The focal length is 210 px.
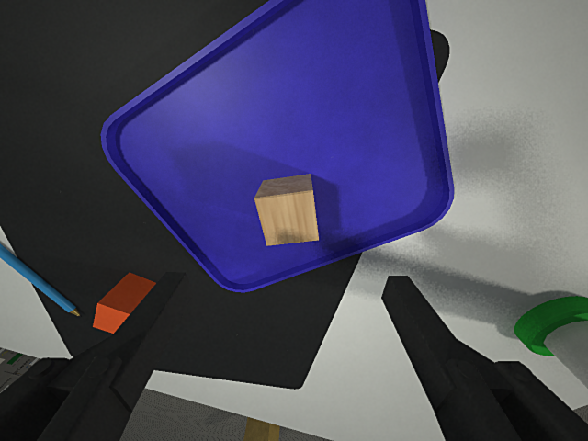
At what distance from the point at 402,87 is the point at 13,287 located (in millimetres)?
485

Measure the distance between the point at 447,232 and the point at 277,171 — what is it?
7.08 inches

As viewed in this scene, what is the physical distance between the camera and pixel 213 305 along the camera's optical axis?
0.899 feet

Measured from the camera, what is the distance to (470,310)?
26.5 centimetres

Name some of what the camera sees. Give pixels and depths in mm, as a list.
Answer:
- block [287, 209]: 155 mm
- pen [37, 280]: 253 mm
- cube [120, 301]: 223 mm
- tray [292, 119]: 164 mm

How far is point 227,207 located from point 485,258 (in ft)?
0.899

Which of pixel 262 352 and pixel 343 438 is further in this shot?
pixel 343 438

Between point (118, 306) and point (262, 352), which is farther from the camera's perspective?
point (262, 352)

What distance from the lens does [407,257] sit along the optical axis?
0.228m

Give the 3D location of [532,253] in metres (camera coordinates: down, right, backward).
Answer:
(0.034, 0.248, -0.221)

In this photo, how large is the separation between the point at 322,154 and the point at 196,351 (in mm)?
344

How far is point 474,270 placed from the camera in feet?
0.767

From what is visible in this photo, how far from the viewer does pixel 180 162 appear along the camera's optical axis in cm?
18.3

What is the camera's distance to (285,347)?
0.314 metres

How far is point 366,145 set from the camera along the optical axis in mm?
172

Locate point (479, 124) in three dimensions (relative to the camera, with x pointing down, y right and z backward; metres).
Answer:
(-0.075, 0.144, -0.165)

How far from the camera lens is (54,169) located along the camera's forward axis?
0.193m

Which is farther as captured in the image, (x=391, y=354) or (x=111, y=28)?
(x=391, y=354)
